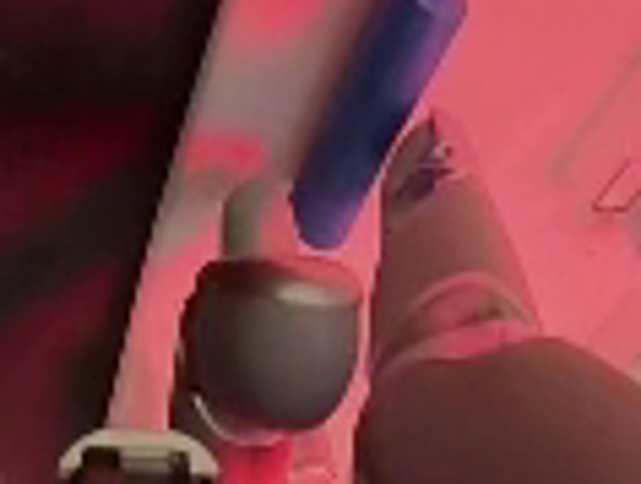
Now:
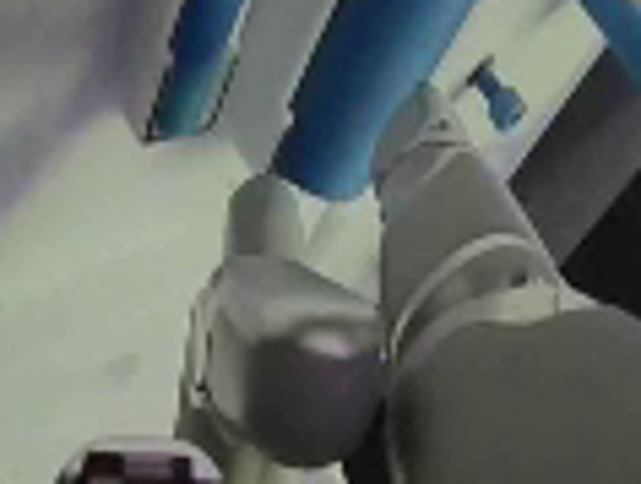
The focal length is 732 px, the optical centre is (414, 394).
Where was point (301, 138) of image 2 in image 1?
out of view
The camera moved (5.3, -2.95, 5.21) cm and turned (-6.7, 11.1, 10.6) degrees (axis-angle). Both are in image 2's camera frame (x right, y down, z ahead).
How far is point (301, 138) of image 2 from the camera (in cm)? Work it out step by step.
Same point in image 1: out of view, so can't triangulate
Depth by eye ≈ 16.4 cm
